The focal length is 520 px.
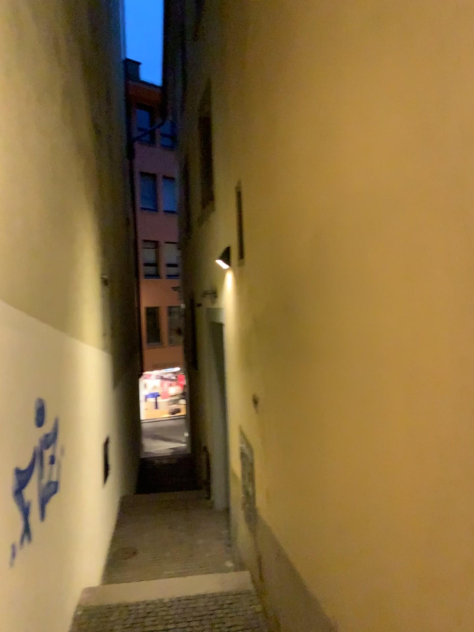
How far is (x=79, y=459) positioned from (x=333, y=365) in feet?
8.21

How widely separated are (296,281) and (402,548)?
1.20 meters

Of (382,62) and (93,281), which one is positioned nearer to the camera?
(382,62)

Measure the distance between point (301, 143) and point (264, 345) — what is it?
4.44ft

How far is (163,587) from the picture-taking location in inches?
160

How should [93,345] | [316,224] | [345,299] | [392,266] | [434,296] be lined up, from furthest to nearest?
[93,345] → [316,224] → [345,299] → [392,266] → [434,296]

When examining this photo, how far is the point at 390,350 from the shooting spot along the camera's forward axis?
1427 millimetres

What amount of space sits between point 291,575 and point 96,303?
3038mm

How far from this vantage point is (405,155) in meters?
1.28

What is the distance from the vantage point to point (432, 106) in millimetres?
1125

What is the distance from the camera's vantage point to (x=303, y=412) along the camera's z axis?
2324mm

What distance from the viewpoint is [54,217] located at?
324 centimetres

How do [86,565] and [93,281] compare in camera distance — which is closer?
[86,565]

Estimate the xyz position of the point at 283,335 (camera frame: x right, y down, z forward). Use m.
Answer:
(0.26, 0.15, 2.83)

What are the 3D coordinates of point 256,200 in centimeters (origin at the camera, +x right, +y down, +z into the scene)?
(12, -63, 299)

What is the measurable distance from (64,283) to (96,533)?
2.27 meters

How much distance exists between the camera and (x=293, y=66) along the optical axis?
2.36 metres

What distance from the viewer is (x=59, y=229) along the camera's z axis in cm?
333

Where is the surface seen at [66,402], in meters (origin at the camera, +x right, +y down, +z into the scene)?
(-1.08, 0.60, 3.33)

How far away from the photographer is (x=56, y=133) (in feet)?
10.5

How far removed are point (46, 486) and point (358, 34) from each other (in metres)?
2.55

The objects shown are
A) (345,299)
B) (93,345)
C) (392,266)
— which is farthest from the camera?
(93,345)

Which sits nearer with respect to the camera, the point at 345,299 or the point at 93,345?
the point at 345,299
